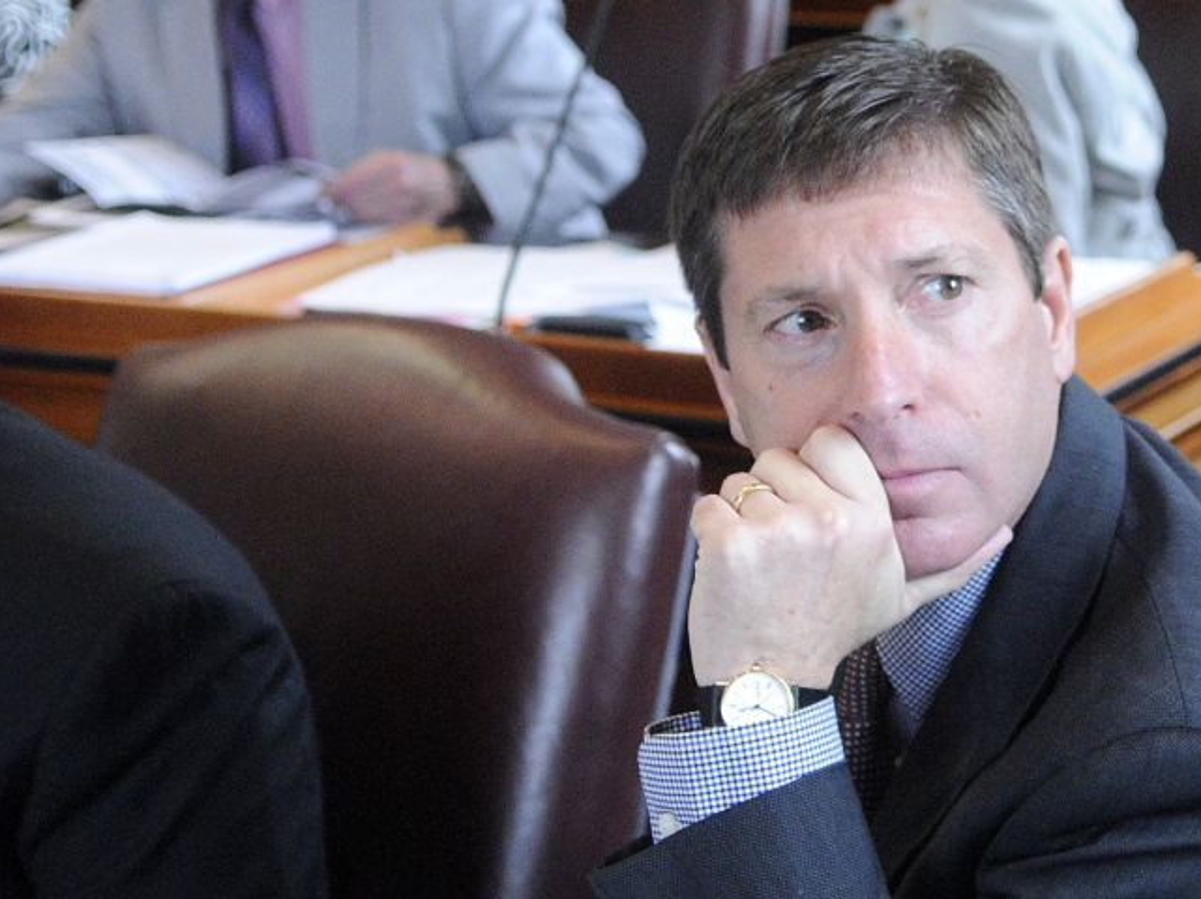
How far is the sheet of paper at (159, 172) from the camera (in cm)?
413.8
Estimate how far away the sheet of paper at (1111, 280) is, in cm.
313.7
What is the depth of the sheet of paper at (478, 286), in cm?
322.9
